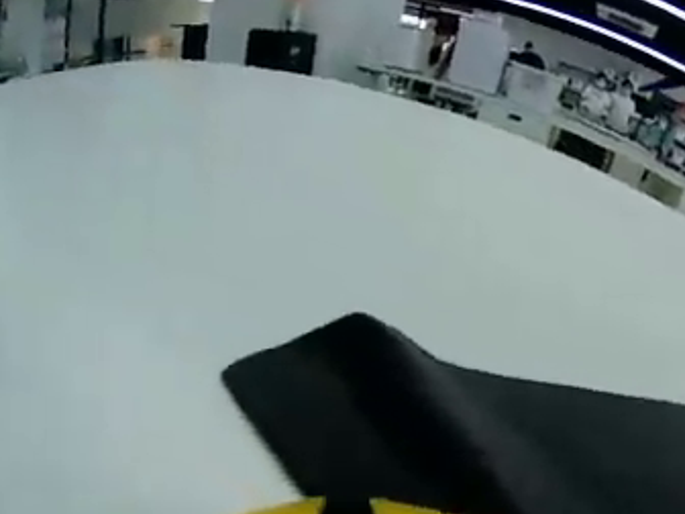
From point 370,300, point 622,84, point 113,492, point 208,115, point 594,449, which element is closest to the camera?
point 113,492

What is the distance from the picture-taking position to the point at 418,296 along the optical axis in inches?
9.70

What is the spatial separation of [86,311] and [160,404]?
0.081 metres

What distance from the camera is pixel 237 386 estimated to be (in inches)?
6.41

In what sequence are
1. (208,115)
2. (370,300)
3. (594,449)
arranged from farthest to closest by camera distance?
(208,115), (370,300), (594,449)

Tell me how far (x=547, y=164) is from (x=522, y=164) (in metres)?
0.100

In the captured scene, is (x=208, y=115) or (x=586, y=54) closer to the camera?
(x=208, y=115)

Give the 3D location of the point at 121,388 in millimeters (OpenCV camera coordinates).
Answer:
(-93, 52, 155)

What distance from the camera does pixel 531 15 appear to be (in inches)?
190.06

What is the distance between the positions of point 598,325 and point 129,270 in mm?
305

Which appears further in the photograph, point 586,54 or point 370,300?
point 586,54

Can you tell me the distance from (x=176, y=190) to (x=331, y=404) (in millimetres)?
253

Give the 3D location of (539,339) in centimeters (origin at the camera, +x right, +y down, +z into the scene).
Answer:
(11.4, 4.5, 22.7)

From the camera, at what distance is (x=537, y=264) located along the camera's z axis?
0.321 meters

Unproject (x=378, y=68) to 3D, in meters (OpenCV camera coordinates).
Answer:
(0.203, -1.107, 2.329)

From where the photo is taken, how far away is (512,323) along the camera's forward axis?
0.238 meters

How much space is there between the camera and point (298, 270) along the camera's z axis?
25.3 cm

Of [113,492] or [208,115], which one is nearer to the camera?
[113,492]

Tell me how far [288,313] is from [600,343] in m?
0.196

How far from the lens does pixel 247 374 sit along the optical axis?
0.555 ft

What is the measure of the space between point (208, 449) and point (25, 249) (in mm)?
211

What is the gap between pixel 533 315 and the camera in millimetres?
250

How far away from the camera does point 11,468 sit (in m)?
0.106
